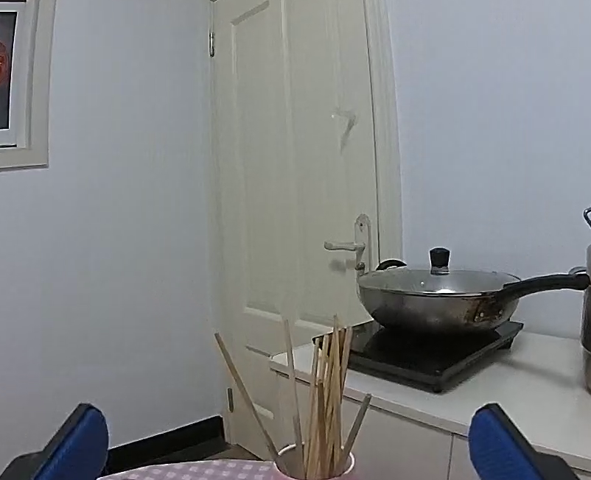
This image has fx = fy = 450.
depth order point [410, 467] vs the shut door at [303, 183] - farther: The shut door at [303, 183].
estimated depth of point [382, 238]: 1.24 m.
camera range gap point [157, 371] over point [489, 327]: 1.10 m.
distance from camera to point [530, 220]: 0.92 m.
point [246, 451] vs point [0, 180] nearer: Point [0, 180].
